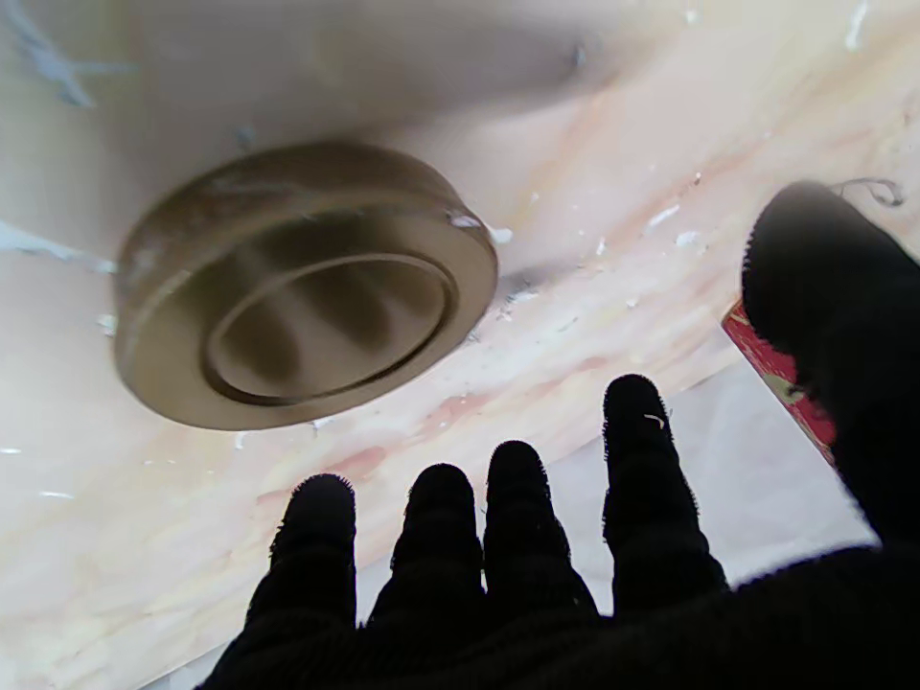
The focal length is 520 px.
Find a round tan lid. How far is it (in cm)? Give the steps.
Position in the image: (305, 288)
Opposite edges: (113, 341), (484, 224)
Size in pixels = √((484 - 113)² + (341 - 224)²) = 389 px
Actual size ≈ 8.0 cm
Distance = focal length · actual size / size in pixels = 520 · 8.0 / 389 = 10.7 cm
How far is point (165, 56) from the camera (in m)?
0.084
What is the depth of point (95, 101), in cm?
8.4
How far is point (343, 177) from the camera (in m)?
0.106
